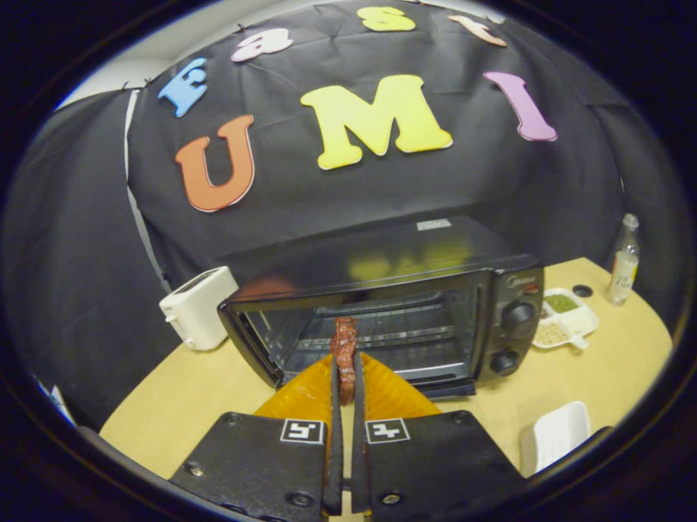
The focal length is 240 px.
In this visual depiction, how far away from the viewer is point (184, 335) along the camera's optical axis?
0.446 m

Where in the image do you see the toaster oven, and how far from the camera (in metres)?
[385,254], 0.266 metres

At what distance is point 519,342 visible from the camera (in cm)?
18.5

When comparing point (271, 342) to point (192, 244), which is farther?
point (192, 244)

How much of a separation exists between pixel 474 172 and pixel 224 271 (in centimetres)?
70.2

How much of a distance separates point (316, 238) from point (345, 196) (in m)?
0.145

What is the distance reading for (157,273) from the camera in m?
0.712

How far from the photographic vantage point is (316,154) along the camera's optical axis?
0.552m

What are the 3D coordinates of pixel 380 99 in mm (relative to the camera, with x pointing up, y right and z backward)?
(491, 82, -484)

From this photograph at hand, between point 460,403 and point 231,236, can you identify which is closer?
point 460,403

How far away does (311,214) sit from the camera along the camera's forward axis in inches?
23.57

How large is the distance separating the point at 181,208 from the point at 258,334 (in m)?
0.679

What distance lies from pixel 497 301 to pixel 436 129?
0.531m

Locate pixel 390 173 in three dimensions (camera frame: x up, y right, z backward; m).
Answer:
(0.245, 0.103, -0.537)

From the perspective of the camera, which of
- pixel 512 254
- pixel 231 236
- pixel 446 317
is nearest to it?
pixel 512 254

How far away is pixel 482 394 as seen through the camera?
0.730 ft

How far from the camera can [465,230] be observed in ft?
0.938

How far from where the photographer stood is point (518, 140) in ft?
1.407
